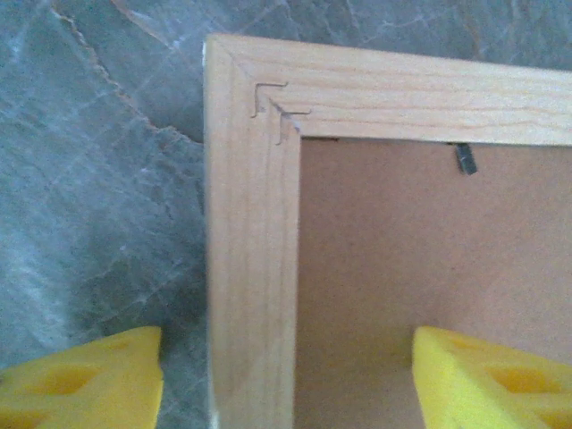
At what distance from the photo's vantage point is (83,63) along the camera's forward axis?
3.13 inches

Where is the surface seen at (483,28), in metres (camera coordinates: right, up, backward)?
(0.059, 0.056, -0.105)

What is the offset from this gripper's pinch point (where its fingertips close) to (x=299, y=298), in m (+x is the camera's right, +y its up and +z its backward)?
(0.003, 0.010, -0.007)

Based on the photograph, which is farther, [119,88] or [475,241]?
[475,241]

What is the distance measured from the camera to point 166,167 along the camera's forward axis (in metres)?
0.09

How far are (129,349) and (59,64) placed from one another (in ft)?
0.22

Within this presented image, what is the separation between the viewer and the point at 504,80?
10.3cm

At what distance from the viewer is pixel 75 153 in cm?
8.2

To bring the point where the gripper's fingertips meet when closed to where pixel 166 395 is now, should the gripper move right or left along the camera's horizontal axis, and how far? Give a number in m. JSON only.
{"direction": "left", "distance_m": 0.035}

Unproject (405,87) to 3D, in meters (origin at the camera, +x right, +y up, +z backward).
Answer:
(0.031, 0.034, -0.094)

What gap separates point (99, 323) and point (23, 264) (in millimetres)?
23

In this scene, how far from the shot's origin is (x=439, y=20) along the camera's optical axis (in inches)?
3.97

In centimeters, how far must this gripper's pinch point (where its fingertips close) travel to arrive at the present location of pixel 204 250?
3.4

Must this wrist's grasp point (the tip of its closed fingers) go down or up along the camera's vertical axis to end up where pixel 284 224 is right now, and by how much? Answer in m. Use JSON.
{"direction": "up", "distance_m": 0.032}

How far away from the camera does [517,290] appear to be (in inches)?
4.90

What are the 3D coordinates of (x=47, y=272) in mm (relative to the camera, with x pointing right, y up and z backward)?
(-59, -15, -85)

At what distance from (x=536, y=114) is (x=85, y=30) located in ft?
0.43

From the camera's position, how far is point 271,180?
0.09 metres

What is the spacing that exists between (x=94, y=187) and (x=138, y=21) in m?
0.04

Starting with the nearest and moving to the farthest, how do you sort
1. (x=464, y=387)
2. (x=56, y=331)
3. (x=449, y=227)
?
1. (x=464, y=387)
2. (x=56, y=331)
3. (x=449, y=227)

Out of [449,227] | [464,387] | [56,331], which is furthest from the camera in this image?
[449,227]

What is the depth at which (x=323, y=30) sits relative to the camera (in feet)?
0.30

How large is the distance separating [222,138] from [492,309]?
4.31 inches

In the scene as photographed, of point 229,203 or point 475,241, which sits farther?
point 475,241

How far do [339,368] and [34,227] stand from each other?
92 millimetres

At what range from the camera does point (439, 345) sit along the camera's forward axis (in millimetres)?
79

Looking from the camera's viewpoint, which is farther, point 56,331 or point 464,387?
point 56,331
